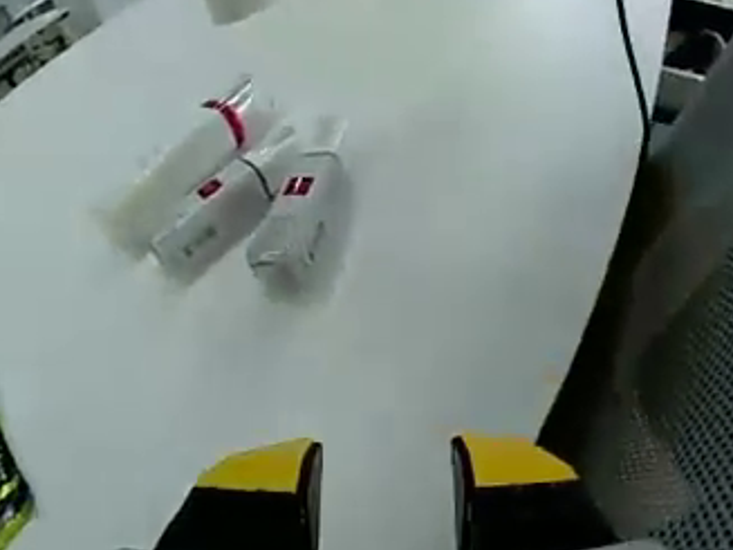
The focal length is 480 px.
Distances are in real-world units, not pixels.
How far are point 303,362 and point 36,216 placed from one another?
0.34m

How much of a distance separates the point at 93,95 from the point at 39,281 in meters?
0.38

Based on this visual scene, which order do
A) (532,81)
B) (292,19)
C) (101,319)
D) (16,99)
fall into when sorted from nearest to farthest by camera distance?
(101,319) < (532,81) < (292,19) < (16,99)

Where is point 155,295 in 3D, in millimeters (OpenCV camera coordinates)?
(-128, 15, 269)

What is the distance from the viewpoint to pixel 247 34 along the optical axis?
530mm

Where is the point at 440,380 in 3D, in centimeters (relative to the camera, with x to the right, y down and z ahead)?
(3.1, 4.5, 19.7)

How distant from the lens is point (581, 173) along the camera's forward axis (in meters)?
0.25

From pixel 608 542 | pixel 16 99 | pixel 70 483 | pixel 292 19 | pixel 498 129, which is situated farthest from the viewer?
pixel 16 99

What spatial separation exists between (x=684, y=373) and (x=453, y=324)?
0.10 meters

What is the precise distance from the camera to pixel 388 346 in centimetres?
21.4

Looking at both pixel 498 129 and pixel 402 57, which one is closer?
pixel 498 129

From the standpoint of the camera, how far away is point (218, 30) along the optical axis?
582 millimetres

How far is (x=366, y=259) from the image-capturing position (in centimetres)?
25.0

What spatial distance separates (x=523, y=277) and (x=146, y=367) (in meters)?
0.20

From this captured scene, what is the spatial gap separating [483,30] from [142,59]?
0.49 m

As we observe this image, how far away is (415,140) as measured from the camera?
0.31 m

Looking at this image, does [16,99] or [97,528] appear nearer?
[97,528]

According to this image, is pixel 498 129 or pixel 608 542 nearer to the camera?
pixel 608 542

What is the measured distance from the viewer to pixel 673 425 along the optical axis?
0.14 meters

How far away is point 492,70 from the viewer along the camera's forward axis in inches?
13.63

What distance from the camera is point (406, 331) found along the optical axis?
0.22 meters

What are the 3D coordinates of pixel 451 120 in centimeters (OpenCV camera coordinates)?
(5.9, -10.7, 31.2)

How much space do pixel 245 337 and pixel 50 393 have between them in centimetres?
13.9
